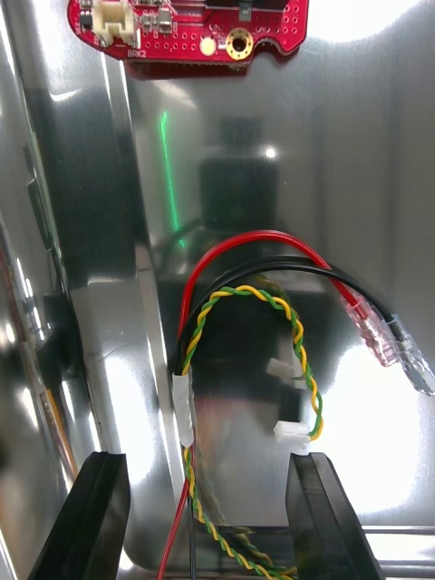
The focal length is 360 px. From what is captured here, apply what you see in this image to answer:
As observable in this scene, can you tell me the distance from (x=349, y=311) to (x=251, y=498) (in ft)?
0.251

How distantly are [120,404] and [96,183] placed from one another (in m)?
0.071

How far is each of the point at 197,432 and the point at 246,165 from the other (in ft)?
0.282

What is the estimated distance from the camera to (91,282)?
107 mm

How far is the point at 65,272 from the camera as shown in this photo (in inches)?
4.18

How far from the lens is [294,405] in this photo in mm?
114

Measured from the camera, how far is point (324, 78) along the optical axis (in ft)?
0.282

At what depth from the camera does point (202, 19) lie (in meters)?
0.076

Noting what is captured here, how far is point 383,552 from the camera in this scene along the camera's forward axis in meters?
0.128

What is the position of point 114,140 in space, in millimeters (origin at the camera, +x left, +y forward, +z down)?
(25, 94, -40)

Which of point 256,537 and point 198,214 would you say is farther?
point 256,537

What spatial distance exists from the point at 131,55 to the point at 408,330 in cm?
10.2

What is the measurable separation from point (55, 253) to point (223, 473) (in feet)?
0.302

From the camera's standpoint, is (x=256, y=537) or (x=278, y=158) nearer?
(x=278, y=158)

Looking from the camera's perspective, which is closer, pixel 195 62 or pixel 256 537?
pixel 195 62

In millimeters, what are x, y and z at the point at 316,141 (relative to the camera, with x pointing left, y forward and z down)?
(-27, 91, -38)

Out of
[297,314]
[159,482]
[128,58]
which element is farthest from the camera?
[159,482]

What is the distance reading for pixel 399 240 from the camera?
3.78 inches

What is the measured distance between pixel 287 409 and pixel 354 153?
0.255 feet

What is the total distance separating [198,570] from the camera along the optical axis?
0.139 m

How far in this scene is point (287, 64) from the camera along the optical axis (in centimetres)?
8.6

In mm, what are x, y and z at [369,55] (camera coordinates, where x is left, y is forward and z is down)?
(-38, 84, -56)

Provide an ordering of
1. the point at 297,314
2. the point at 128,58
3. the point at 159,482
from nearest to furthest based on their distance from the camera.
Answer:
the point at 128,58, the point at 297,314, the point at 159,482
